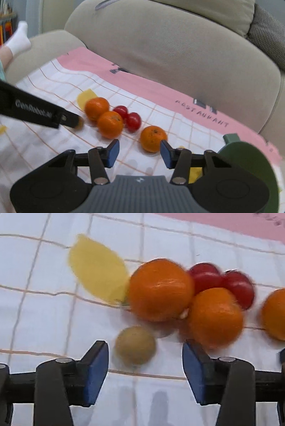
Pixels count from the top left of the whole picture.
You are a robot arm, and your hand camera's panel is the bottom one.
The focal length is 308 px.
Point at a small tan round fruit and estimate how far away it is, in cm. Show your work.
Position in the image: (135, 345)
Edges: (115, 354), (156, 337)
Apparent span = sqrt((156 - 115)^2 + (354 - 337)^2) = 44 px
Real span ≈ 2.9 cm
Depth = focal length * real span / apparent span = 308 * 2.9 / 44 = 20.3 cm
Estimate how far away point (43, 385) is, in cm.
8.4
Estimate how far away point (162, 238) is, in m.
0.288
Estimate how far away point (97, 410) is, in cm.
17.7
